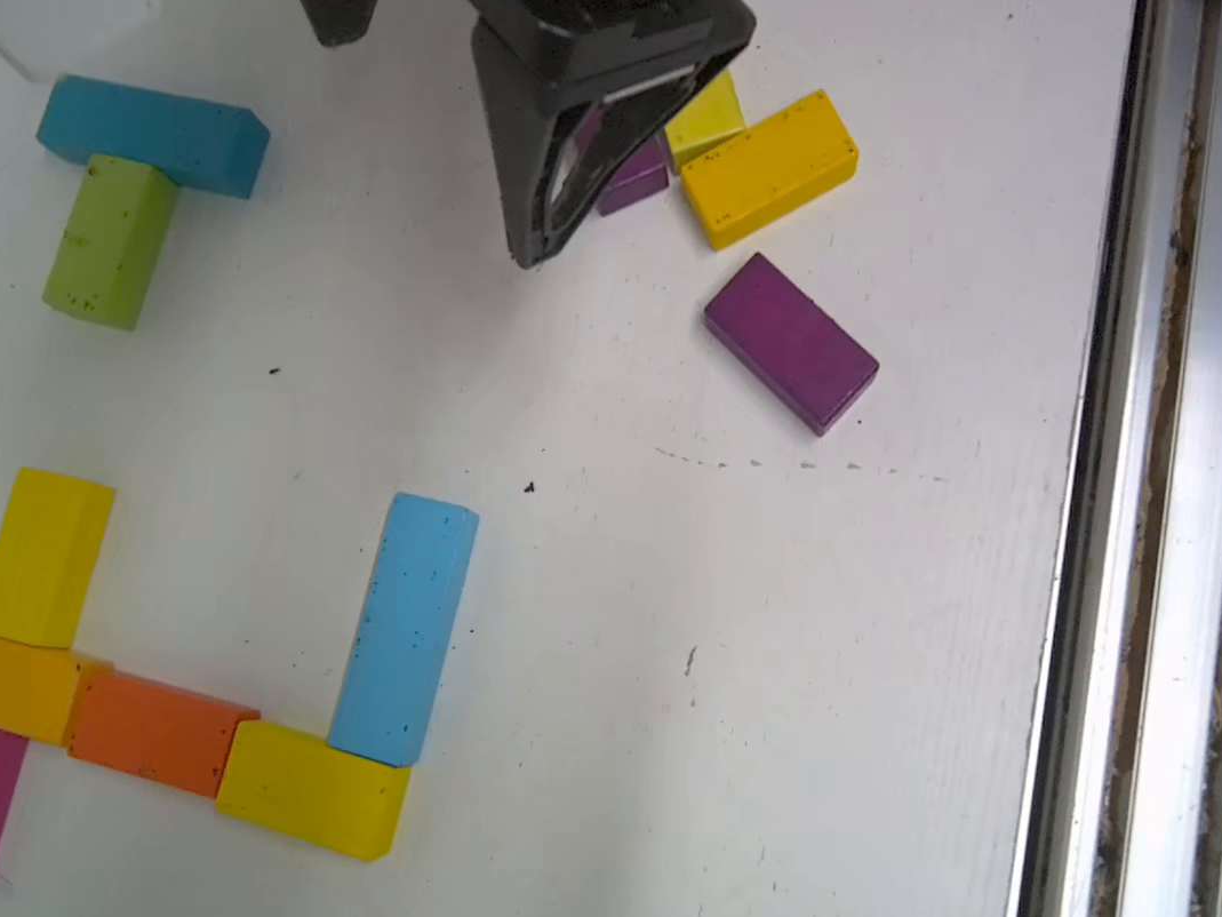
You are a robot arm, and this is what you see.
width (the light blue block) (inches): 1.3
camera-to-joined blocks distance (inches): 10.8
